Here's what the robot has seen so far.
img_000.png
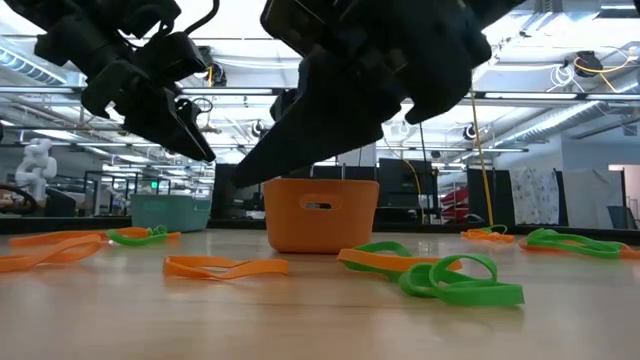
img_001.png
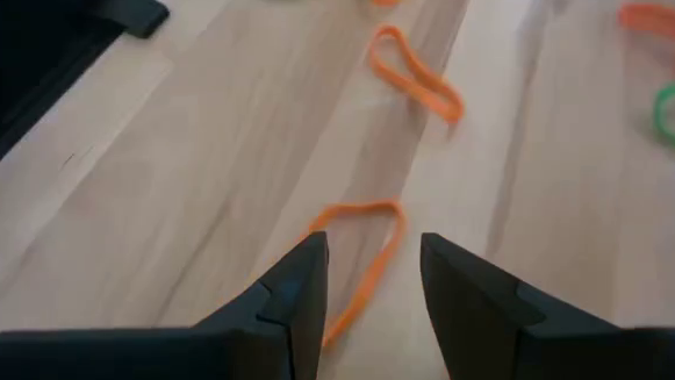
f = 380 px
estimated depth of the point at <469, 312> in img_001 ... 7.4 cm.
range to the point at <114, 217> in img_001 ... 16.5 cm.
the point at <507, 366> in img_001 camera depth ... 6.1 cm.
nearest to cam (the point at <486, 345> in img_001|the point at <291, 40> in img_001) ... The point at <486, 345> in img_001.
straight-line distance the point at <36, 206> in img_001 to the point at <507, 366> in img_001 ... 19.5 cm.
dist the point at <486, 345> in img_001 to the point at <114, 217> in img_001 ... 15.9 cm.
